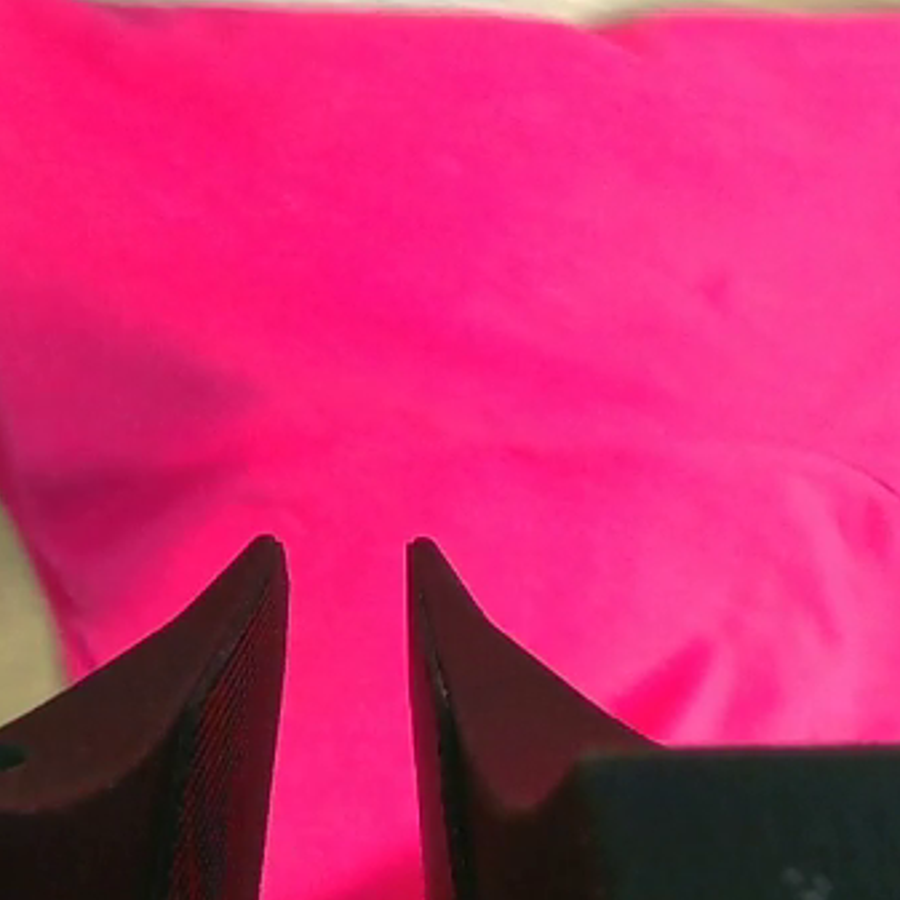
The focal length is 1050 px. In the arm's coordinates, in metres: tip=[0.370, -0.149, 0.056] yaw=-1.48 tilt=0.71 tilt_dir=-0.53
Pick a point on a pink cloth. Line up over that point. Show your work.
Pink cloth: pixel (783, 351)
Going straight down, the gripper lands at: (239, 454)
Offset right in the image ~ 0.133 m
Offset up in the image ~ 0.003 m
Image right, in the arm's axes = (cos(yaw), sin(yaw)) = (cos(-1.48), sin(-1.48)) = (0.091, -0.996)
Image up, in the arm's axes = (-sin(yaw), cos(yaw)) = (0.996, 0.091)
Move = offset right * image right + offset up * image up = 0.133 * (0.091, -0.996) + 0.003 * (0.996, 0.091) = (0.015, -0.132) m
Goal = tip + move = (0.370, -0.149) + (0.015, -0.132) = (0.385, -0.281) m
Length of the move = sqrt(0.015**2 + (-0.132)**2) = 0.133 m
Lined up before moving (within 0.02 m)? 0.133 >= 0.02, so no
